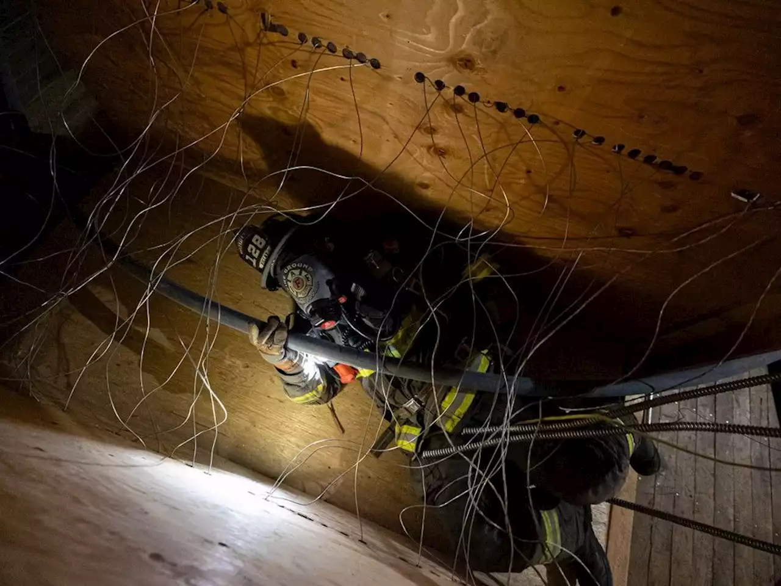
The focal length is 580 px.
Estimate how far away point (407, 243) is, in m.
1.730
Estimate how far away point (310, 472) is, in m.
1.921
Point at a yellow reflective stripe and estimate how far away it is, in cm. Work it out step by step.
Pixel: (462, 396)
Edges: (444, 429), (485, 351)
Size in pixels = sqrt((485 - 444)**2 + (429 - 351)**2) = 88 px
Physical size ~ 25.0 cm
Depth = focal length * physical size / size in pixels = 580 * 25.0 / 88 = 164.8 cm
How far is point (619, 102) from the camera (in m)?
1.141
